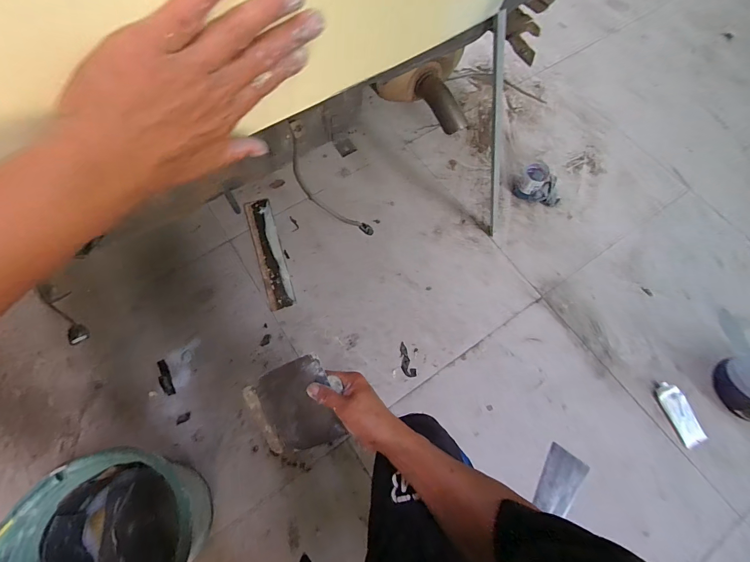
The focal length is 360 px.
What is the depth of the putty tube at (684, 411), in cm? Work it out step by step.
Edges: (661, 382), (699, 444)
Actual span ≈ 16.8 cm
Apparent span = √((699 − 661)² + (444 − 382)²) = 73 px
Distance = focal length × actual span ÷ apparent span = 360 × 16.8 ÷ 73 = 82.8 cm
